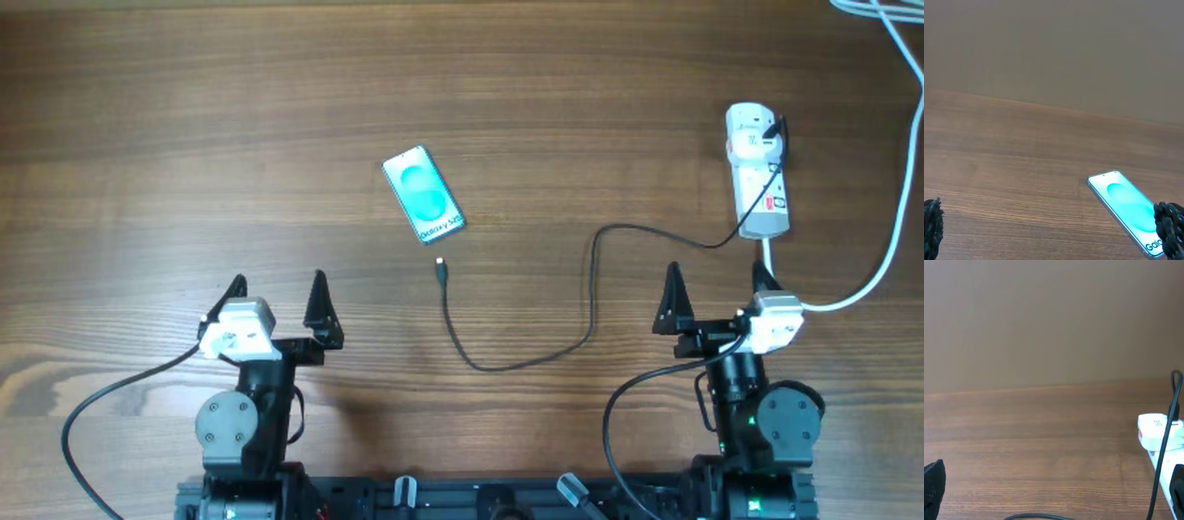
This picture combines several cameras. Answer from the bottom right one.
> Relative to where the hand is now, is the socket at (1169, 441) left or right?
Right.
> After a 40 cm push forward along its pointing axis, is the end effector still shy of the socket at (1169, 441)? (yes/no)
No.
